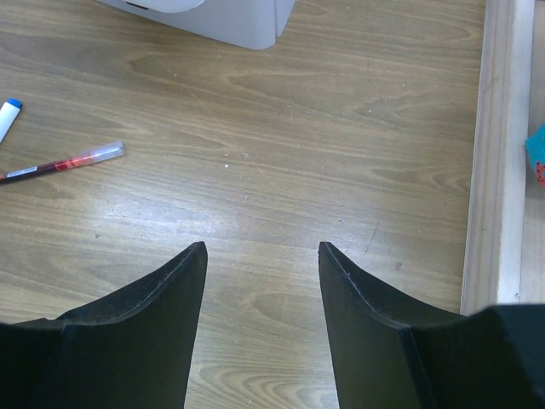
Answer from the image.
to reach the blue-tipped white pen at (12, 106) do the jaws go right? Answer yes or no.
no
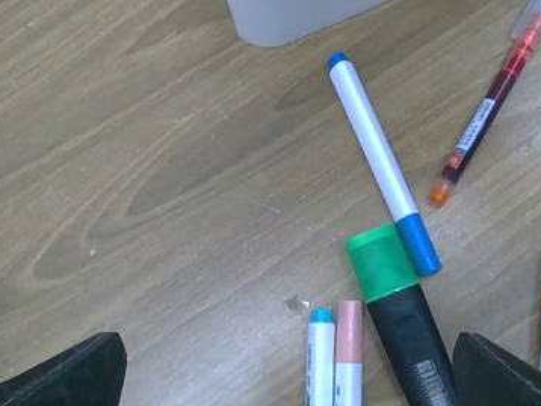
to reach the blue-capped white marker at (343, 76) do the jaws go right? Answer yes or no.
yes
